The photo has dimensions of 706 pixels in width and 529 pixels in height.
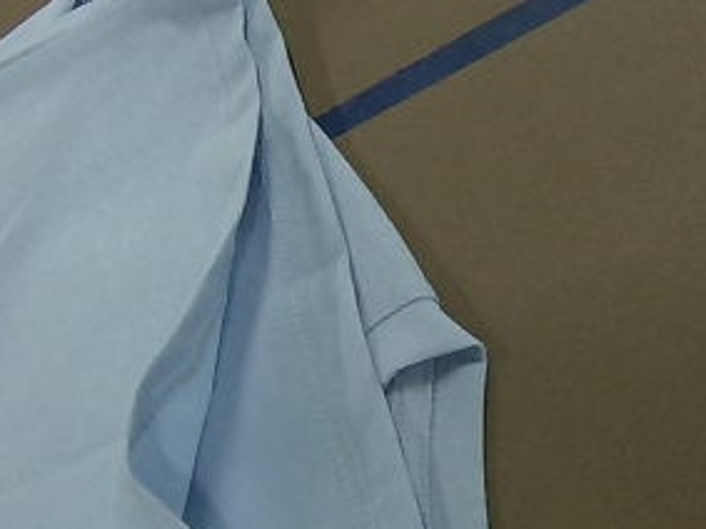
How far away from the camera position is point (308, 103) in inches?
13.61

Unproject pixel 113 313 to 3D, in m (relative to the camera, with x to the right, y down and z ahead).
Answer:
(-0.072, 0.015, 0.353)

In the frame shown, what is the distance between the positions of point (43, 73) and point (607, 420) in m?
0.24

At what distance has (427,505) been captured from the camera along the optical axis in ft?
0.92

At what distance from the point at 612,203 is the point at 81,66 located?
198 mm

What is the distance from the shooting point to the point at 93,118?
0.39m

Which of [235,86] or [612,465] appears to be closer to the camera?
[612,465]

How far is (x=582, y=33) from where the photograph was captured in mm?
305

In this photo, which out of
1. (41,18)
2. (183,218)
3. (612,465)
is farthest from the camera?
(41,18)

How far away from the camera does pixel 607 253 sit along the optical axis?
0.28m

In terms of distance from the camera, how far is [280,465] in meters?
0.30

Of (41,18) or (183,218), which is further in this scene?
(41,18)

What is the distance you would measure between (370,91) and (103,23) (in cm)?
11.1

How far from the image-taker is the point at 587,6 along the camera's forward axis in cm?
30.7

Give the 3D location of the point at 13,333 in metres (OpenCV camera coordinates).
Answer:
(-0.107, 0.022, 0.373)

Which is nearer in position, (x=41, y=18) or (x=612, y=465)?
(x=612, y=465)

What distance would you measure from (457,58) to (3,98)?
17.5 centimetres

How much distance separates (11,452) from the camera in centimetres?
35.6

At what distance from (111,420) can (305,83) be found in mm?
115

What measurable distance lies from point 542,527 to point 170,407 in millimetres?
117

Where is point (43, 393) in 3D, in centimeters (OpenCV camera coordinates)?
(-9.4, 3.9, 35.8)

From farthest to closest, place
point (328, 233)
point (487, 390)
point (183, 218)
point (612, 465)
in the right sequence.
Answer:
point (183, 218)
point (328, 233)
point (487, 390)
point (612, 465)

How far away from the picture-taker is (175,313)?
0.34 m
